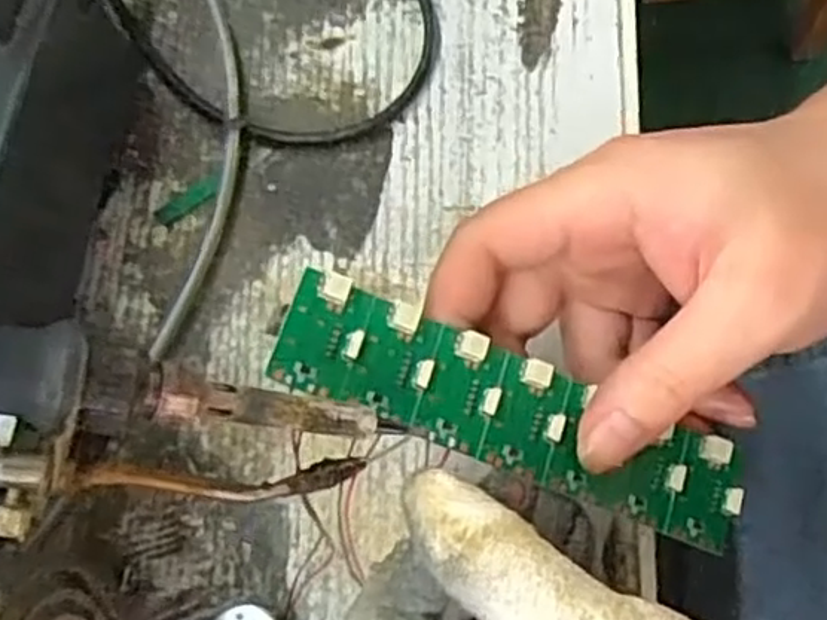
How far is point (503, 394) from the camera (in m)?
0.248
